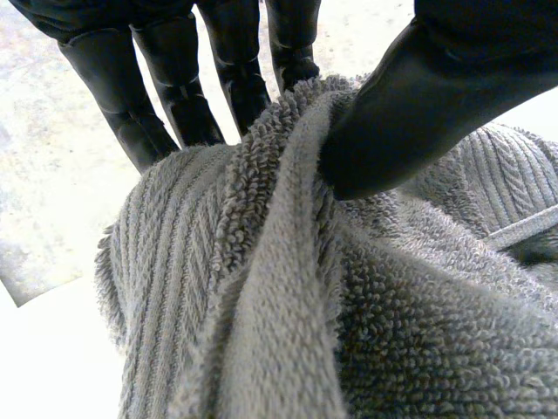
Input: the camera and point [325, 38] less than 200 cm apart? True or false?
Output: true
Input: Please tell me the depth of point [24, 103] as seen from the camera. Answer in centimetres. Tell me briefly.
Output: Point [24, 103] sits 56.8 cm from the camera.
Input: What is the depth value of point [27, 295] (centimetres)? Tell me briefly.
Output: From the lens, point [27, 295] is about 61.4 cm away.
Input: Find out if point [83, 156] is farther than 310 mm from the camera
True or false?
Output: true
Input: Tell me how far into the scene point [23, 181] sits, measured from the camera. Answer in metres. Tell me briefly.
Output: The camera sees point [23, 181] at a depth of 0.586 m.
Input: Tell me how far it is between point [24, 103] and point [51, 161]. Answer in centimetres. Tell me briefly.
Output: As the crow flies, point [24, 103] to point [51, 161] is 10.0 cm.
